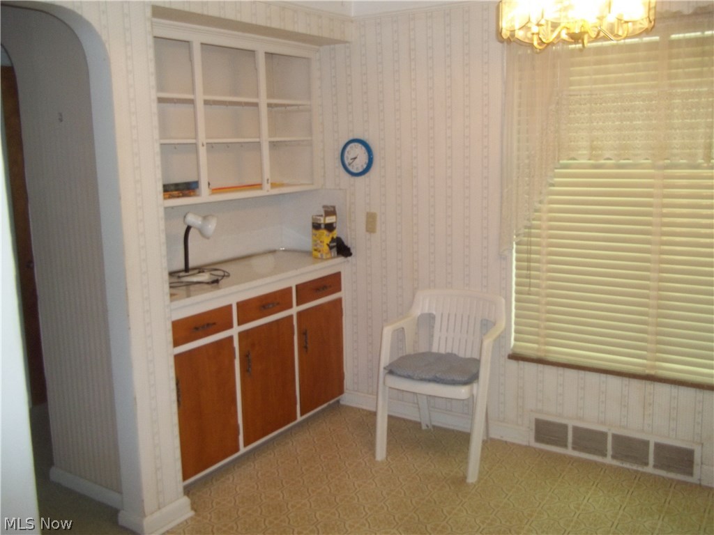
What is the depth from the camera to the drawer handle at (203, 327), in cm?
290.4
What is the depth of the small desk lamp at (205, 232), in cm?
329.1
